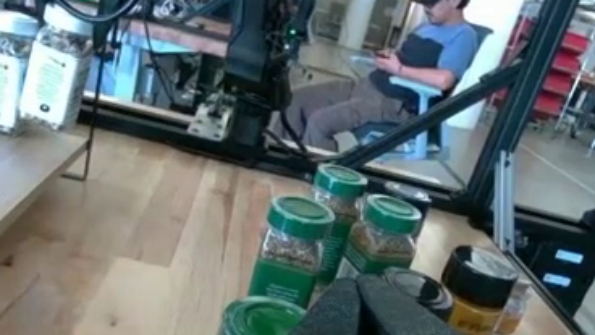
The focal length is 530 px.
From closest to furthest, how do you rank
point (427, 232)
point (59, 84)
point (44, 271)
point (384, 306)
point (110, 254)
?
point (384, 306) < point (44, 271) < point (110, 254) < point (59, 84) < point (427, 232)

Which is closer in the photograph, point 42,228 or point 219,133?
point 42,228

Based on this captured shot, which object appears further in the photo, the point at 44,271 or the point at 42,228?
the point at 42,228

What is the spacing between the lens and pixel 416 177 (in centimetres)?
85.5

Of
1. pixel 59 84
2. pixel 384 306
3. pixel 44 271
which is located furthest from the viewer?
pixel 59 84

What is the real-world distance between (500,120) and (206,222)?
1.532 feet

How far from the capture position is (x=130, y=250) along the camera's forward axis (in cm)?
45.3

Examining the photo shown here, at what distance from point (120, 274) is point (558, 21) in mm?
643

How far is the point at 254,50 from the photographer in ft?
2.244

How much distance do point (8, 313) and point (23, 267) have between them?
5.6 centimetres

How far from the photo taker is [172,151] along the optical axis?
0.729 metres

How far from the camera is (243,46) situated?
68.7cm

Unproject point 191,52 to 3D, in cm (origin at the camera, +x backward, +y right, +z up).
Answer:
(-254.7, -50.5, 54.3)

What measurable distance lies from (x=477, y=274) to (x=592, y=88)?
460.3 centimetres

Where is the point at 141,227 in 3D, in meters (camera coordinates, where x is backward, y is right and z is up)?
(-0.497, -0.149, -0.058)

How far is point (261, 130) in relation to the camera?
2.486ft

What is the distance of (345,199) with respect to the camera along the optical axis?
0.430 meters

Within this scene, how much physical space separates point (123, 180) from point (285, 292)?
12.18 inches

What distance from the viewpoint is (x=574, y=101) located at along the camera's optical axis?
172.25 inches

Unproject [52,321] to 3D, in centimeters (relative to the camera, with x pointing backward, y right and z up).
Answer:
(-34.2, -16.3, -10.3)

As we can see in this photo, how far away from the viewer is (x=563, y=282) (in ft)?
2.772

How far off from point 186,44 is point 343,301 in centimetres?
233.5

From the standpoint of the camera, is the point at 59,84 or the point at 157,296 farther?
the point at 59,84
